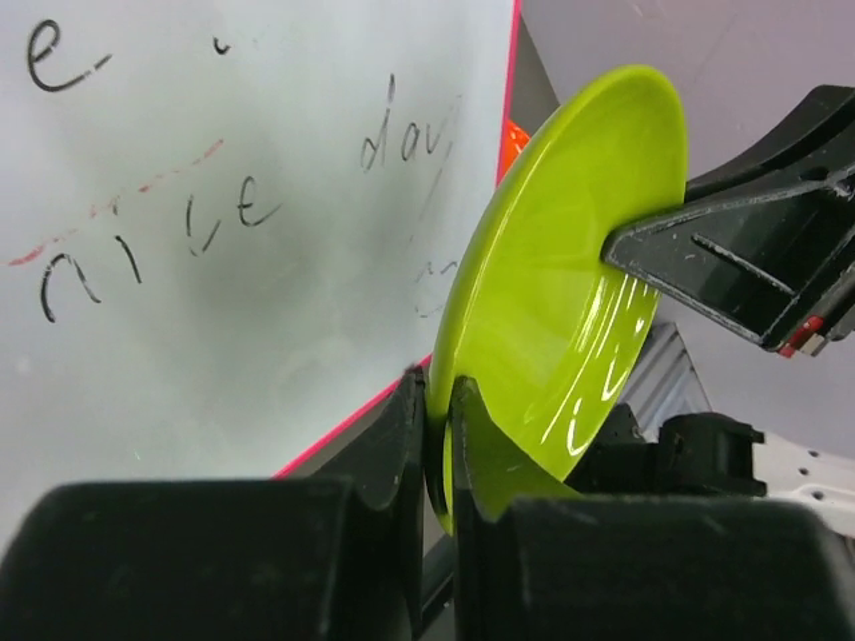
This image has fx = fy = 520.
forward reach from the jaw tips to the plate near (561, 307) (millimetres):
50
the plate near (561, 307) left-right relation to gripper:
right
